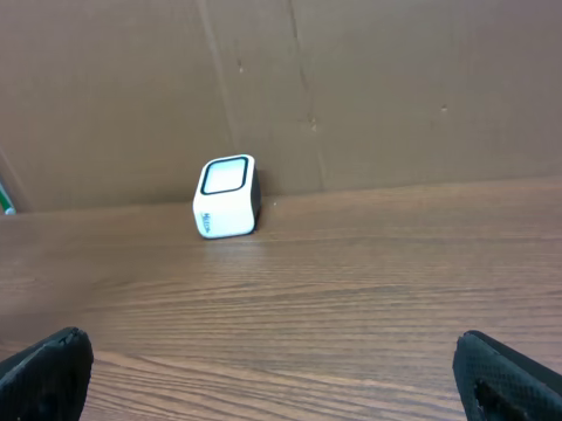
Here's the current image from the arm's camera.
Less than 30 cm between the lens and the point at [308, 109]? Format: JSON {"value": false}
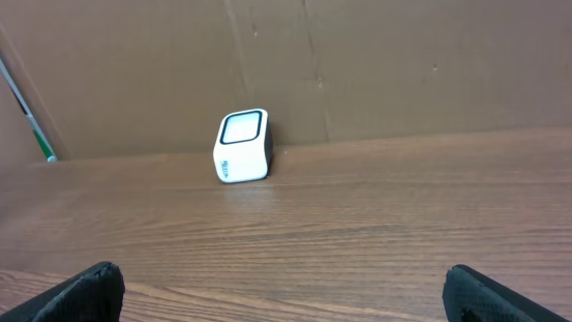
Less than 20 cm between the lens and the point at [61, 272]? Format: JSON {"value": false}
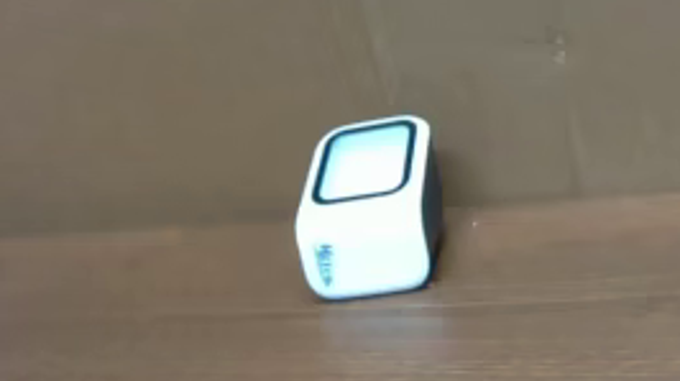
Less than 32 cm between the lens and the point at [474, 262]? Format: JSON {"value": false}
